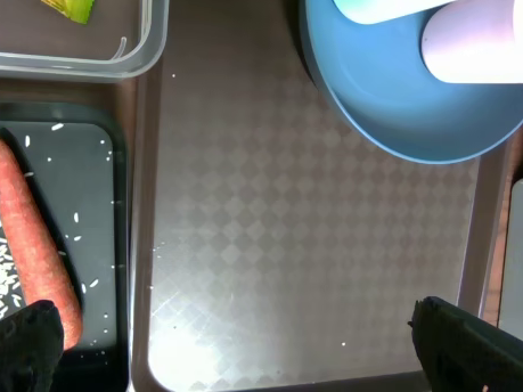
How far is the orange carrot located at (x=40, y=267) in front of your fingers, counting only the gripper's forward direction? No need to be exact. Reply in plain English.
Counting only the direction the gripper points, the orange carrot located at (x=40, y=267) is ahead of the jaw tips by 10cm.
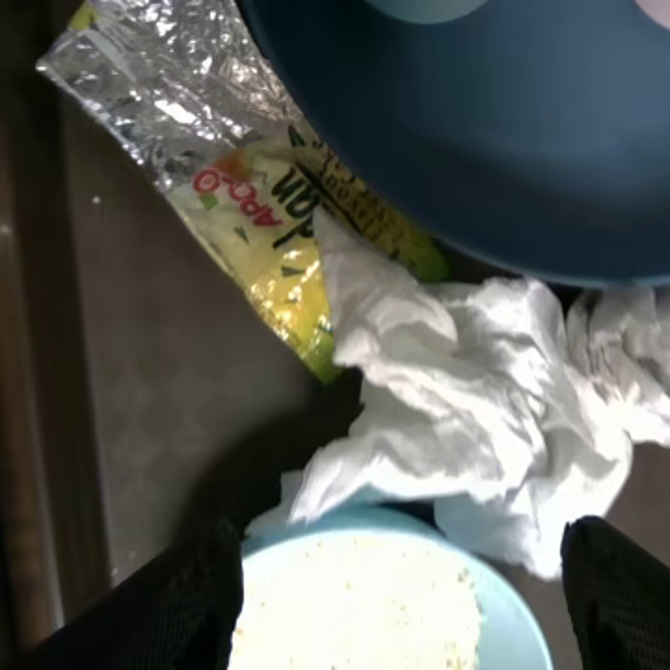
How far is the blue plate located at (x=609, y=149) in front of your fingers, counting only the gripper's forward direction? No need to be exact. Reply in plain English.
Counting only the direction the gripper points, the blue plate located at (x=609, y=149) is ahead of the jaw tips by 14cm.
